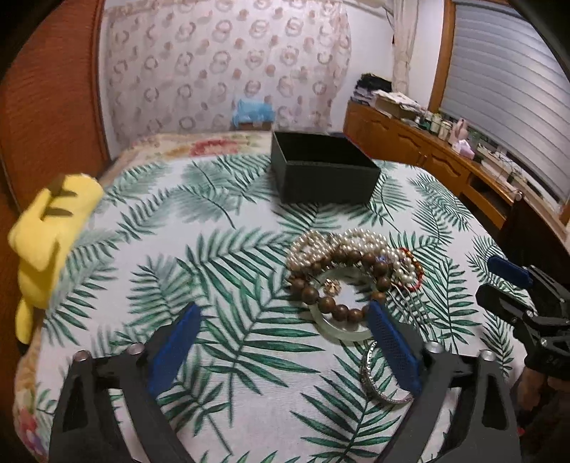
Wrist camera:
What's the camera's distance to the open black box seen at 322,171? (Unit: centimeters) 24.3 cm
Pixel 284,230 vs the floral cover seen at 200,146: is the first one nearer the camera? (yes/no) yes
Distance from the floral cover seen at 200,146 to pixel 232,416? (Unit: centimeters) 124.4 cm
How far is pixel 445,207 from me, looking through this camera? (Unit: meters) 0.332 m
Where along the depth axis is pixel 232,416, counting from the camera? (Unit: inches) 4.2 in
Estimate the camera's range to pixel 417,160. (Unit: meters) 1.283 m
